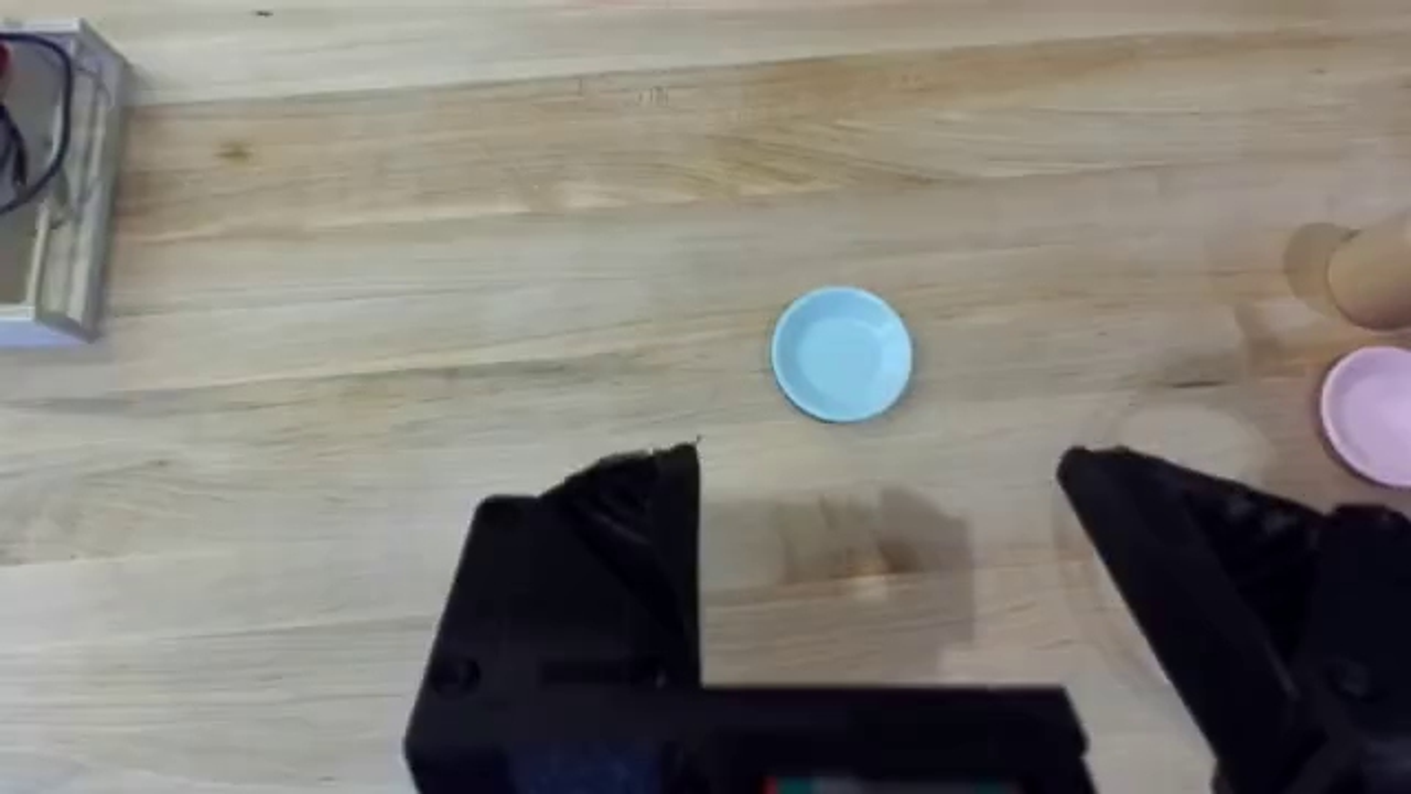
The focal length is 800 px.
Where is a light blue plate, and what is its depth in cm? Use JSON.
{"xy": [841, 351], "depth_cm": 46.4}
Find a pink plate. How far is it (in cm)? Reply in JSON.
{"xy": [1374, 413], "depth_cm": 45.5}
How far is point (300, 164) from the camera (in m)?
0.495
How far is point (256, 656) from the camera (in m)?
0.431
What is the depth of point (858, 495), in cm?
45.0
